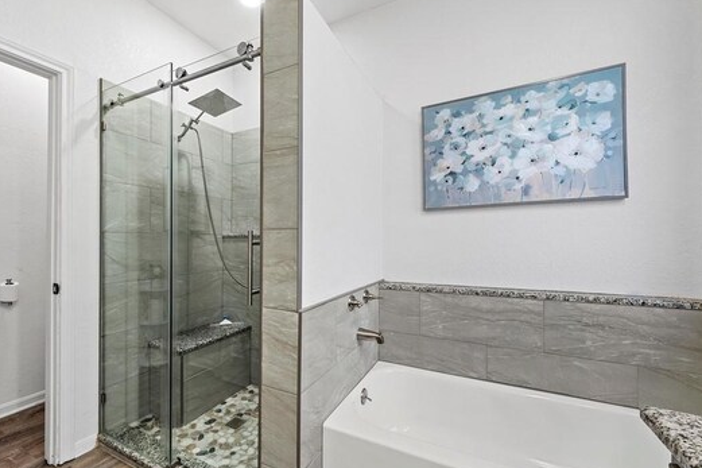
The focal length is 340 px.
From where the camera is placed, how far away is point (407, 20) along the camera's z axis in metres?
2.17

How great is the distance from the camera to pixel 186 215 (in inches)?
77.4

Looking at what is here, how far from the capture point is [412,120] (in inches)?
84.2

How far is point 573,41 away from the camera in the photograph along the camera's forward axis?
1.79 m

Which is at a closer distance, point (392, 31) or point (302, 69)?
point (302, 69)

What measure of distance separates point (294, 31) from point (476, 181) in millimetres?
1224

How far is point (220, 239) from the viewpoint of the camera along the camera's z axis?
2050mm

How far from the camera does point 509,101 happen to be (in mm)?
1886

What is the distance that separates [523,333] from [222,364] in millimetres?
1757

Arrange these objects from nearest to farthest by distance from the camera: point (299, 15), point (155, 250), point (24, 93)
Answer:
point (299, 15), point (155, 250), point (24, 93)

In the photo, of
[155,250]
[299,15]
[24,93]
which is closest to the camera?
[299,15]

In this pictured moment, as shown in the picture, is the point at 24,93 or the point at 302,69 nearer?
the point at 302,69

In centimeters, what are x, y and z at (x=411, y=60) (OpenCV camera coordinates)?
(37, -109, 216)

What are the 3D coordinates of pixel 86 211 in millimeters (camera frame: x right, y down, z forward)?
(-1489, -129, 1825)

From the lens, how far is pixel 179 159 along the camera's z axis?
191 centimetres

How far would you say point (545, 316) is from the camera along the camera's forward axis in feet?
5.85

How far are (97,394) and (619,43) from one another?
331 centimetres

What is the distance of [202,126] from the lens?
1975mm

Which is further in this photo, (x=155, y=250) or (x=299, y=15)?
(x=155, y=250)

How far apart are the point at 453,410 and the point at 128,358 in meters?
1.88

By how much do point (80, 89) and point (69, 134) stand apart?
27 cm

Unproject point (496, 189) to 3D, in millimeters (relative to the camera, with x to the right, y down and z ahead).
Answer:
(787, -243, 1911)

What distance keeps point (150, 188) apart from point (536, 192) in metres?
2.14
